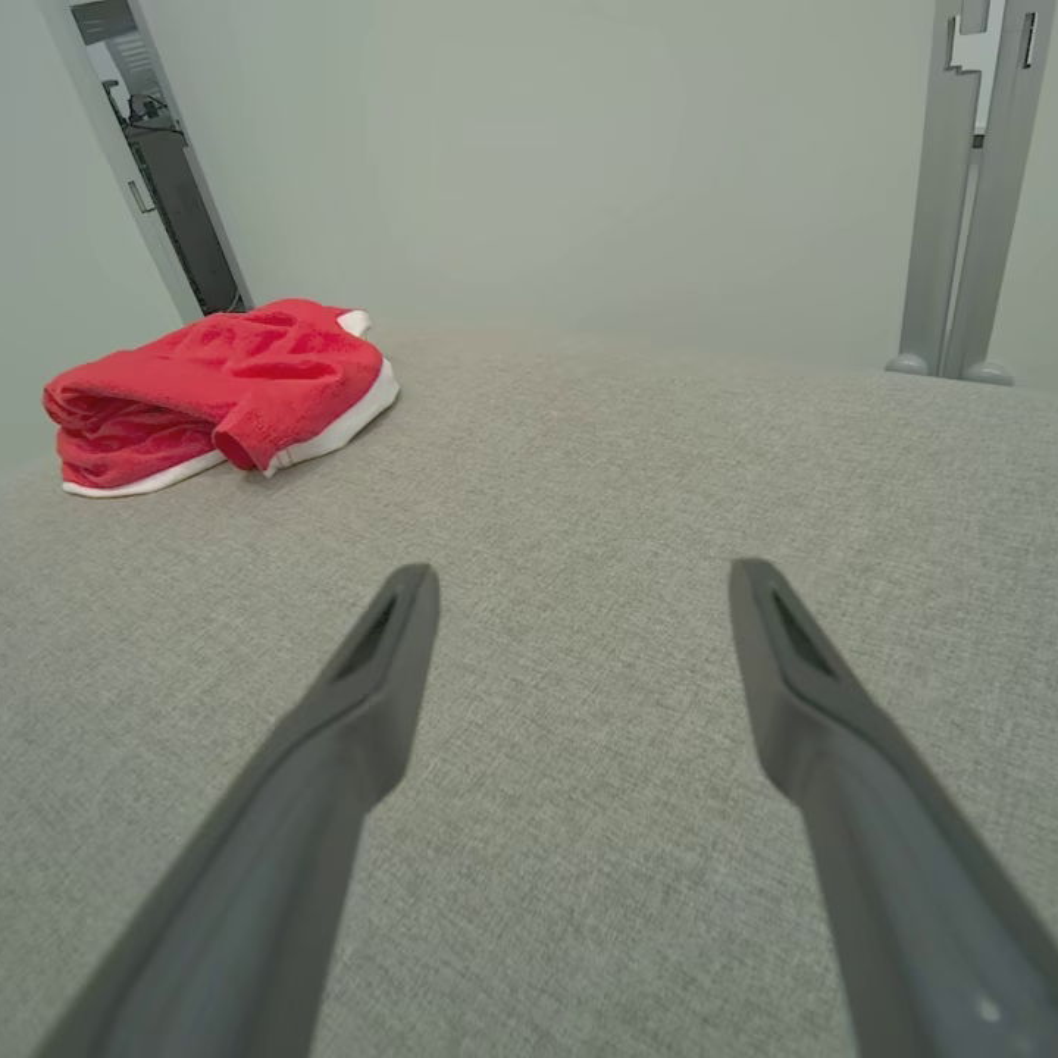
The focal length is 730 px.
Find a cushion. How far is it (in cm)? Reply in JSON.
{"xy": [647, 484], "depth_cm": 30.4}
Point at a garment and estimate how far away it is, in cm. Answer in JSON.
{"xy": [218, 390], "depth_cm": 36.7}
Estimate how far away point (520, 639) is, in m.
0.242
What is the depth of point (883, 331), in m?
0.667
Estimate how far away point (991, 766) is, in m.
0.179
